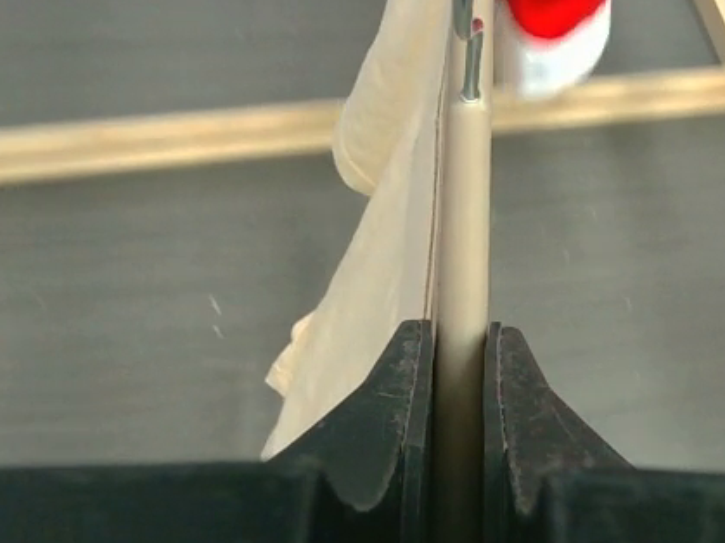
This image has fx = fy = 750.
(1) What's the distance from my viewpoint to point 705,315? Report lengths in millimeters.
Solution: Point 705,315 sits about 501 millimeters away.
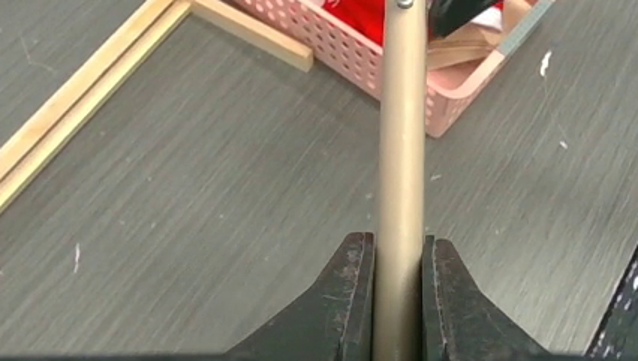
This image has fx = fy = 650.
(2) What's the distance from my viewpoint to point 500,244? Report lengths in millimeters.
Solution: Point 500,244 sits about 527 millimeters away.
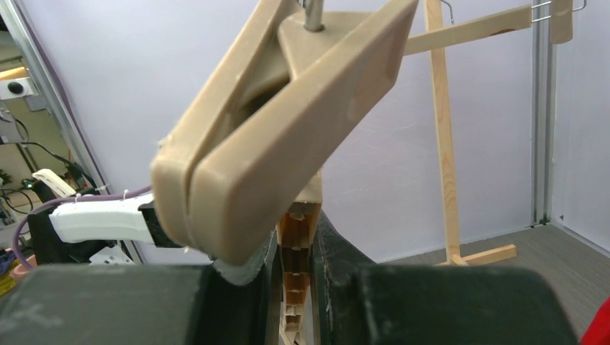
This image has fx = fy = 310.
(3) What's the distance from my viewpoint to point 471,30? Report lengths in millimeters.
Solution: Point 471,30 sits about 445 millimeters away.
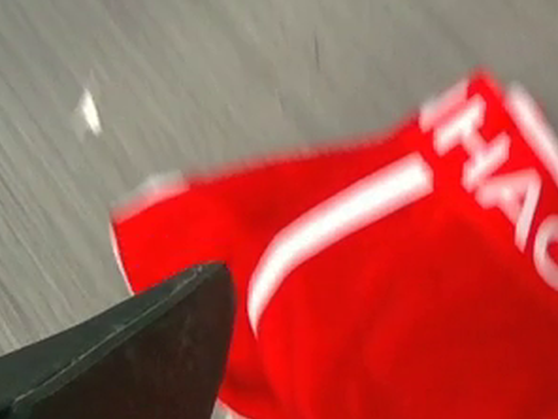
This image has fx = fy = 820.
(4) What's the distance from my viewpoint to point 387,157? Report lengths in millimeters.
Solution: Point 387,157 sits about 274 millimeters away.
